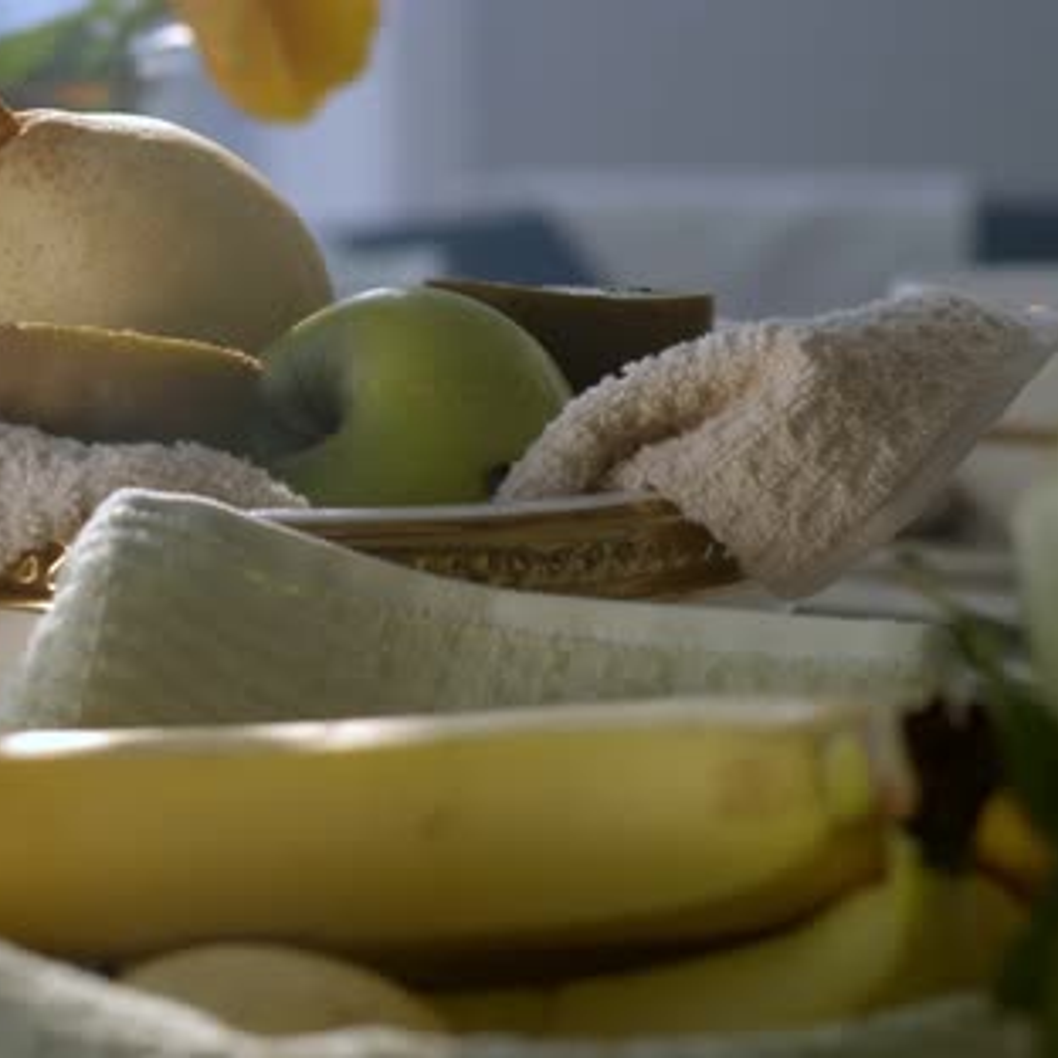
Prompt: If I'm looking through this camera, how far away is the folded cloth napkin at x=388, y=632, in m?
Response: Close to 0.758 metres.

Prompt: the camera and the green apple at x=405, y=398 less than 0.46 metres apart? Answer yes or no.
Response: no

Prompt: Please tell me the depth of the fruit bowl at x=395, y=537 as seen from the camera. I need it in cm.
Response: Roughly 82.1 centimetres.

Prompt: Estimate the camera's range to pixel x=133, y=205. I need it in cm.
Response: 95.1 centimetres or so.

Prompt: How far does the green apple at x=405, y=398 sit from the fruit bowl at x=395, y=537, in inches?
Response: Close to 3.3 inches.

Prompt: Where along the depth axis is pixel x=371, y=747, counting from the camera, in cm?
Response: The camera is 64.8 centimetres from pixel x=371, y=747.

